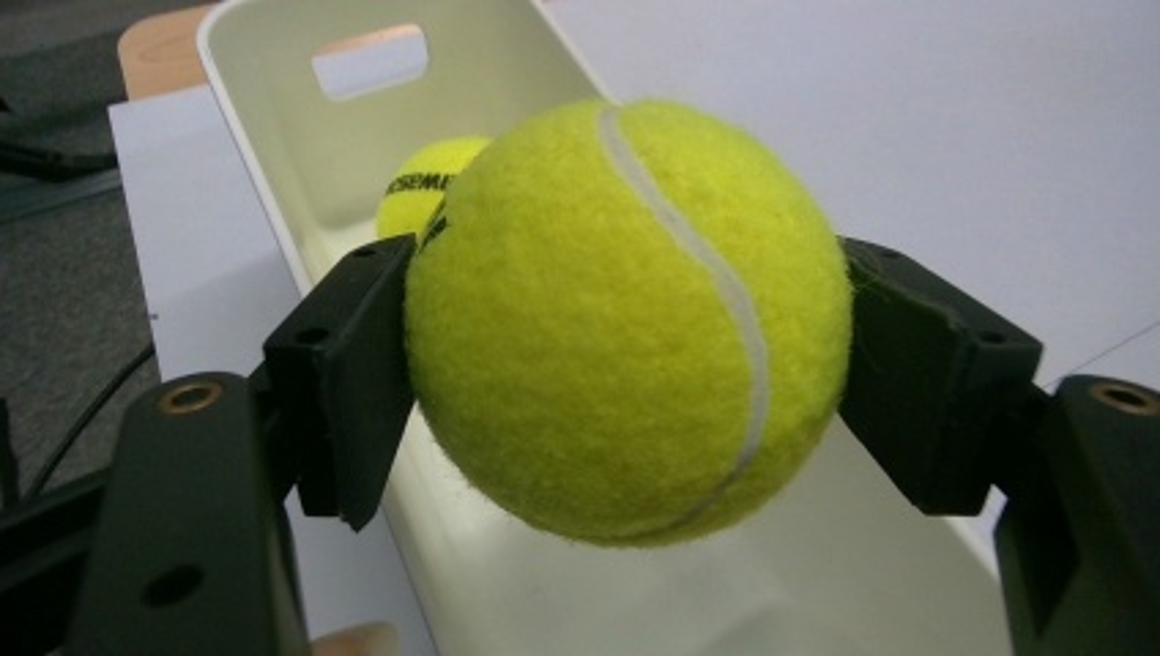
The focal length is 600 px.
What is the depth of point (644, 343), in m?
0.07
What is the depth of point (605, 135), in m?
0.08
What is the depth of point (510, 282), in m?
0.08
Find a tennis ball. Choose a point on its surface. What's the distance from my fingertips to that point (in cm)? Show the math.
Where the fingertips would meet: at (606, 302), depth ≈ 10.8 cm
Tennis ball: at (630, 282), depth ≈ 7.3 cm
Forward = object depth - fingertip depth = 7.3 - 10.8 = -3.5 cm
Right of the fingertips ≈ 0.1 cm
Down from the fingertips ≈ -0.1 cm
Straight-line distance = √(forward² + right² + down²) = √((-3.5)² + 0.1² + (-0.1)²) = 3.5 cm
